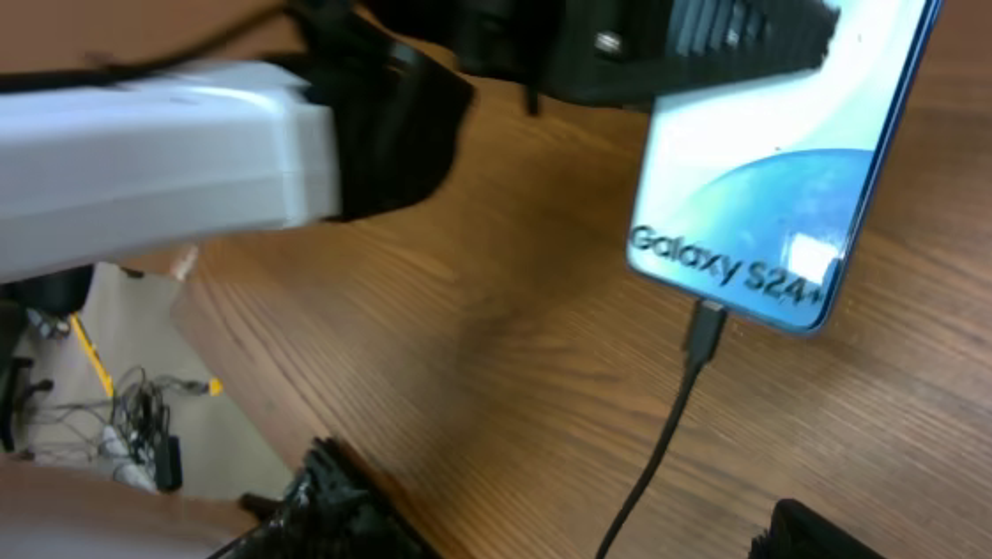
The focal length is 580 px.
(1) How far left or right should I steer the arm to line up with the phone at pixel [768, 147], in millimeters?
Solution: It comes to 62 millimeters right.
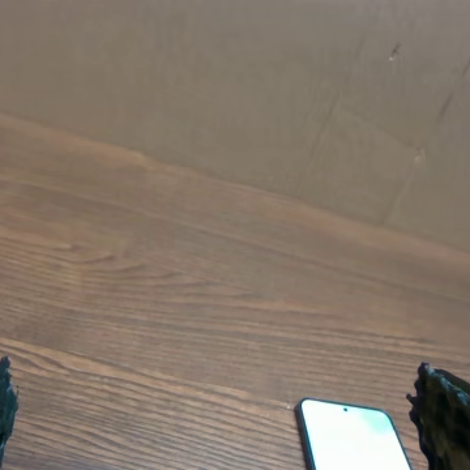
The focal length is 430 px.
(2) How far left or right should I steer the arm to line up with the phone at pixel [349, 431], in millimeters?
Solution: It comes to 93 millimeters right.
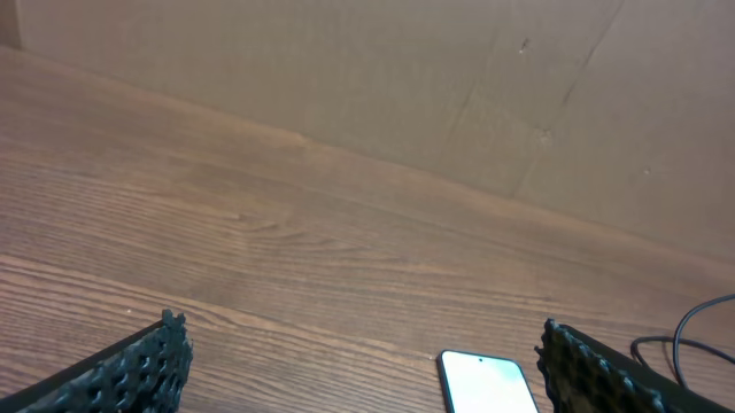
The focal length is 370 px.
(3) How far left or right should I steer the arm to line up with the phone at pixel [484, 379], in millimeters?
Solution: It comes to 93 millimeters right.
